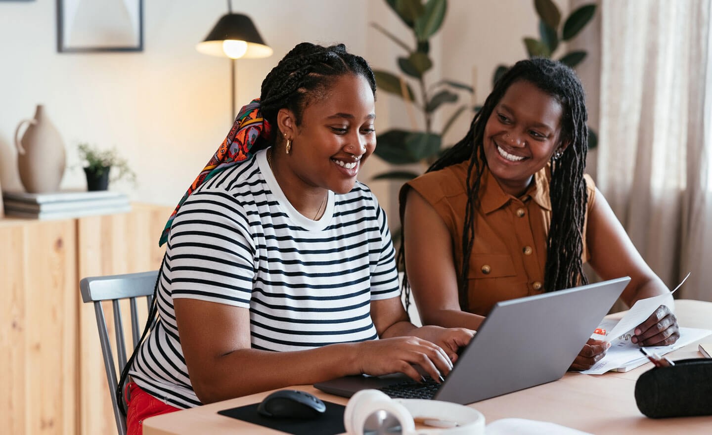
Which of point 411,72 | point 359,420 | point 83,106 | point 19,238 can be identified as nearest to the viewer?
point 359,420

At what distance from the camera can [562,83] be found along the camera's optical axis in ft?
5.96

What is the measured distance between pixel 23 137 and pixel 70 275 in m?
0.47

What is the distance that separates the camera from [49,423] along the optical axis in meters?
2.36

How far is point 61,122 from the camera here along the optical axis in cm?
268

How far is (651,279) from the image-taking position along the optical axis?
1.86 metres

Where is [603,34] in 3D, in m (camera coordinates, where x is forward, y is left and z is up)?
(3.46, -1.13, 0.84)

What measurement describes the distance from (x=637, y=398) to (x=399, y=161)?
2.54 metres

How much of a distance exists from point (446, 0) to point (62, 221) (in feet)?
6.81

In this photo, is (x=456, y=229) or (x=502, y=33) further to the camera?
(x=502, y=33)

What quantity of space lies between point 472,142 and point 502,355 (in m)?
0.96

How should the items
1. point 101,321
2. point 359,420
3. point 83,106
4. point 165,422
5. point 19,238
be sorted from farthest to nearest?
point 83,106, point 19,238, point 101,321, point 165,422, point 359,420

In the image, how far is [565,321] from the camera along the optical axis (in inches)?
44.7

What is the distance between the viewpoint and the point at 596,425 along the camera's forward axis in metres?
1.03

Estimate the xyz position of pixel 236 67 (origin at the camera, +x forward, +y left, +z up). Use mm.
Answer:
(3266, 518, 648)

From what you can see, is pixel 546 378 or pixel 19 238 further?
pixel 19 238

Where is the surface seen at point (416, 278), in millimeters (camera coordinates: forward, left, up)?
(1744, -139, -140)

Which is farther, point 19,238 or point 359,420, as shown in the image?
point 19,238

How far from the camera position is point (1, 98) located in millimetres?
2498

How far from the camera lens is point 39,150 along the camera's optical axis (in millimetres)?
2412

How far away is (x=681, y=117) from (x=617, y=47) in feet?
1.46

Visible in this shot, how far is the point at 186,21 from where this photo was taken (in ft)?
10.0

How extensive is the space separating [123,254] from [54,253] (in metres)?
0.25
